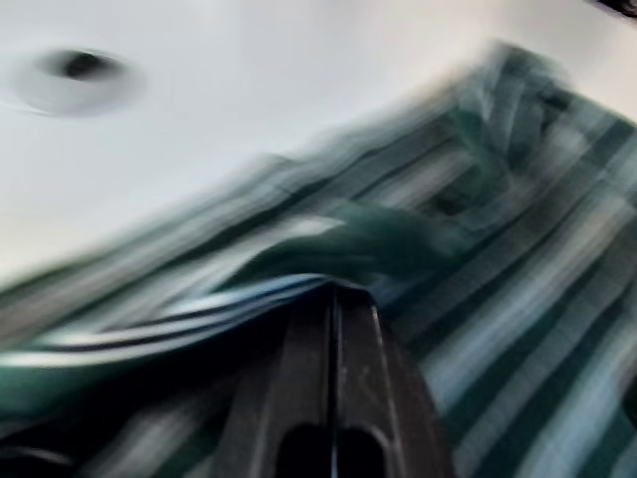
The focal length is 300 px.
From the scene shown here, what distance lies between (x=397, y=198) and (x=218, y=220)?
0.249 ft

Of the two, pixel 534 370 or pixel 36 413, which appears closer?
pixel 36 413

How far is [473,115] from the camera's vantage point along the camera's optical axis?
0.582ft

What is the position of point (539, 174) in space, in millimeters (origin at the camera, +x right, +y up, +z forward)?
(113, 43, 158)

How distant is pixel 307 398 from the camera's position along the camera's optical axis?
0.184 feet

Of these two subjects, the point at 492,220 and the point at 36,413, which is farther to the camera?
the point at 492,220

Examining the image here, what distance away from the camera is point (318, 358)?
0.063m

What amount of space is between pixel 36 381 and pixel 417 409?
0.087m

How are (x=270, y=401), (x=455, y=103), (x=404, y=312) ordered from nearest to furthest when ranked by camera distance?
1. (x=270, y=401)
2. (x=404, y=312)
3. (x=455, y=103)

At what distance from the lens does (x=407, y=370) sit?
0.061 metres

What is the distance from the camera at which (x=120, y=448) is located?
0.072 m

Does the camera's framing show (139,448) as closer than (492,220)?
Yes

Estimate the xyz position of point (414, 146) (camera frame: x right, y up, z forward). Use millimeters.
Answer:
(46, 56, 155)

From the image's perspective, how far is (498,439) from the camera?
0.085 meters

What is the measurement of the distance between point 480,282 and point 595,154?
0.141 m

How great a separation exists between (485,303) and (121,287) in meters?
0.121

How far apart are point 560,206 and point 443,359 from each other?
0.110 m

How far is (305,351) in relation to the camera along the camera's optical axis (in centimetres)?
6.4

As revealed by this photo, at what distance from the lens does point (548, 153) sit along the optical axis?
0.170 meters

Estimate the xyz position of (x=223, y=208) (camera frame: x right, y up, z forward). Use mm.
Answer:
(-39, 19, 117)

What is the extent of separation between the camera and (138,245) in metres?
0.105

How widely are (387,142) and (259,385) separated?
13.4 centimetres

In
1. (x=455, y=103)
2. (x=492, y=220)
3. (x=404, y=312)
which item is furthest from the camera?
(x=455, y=103)
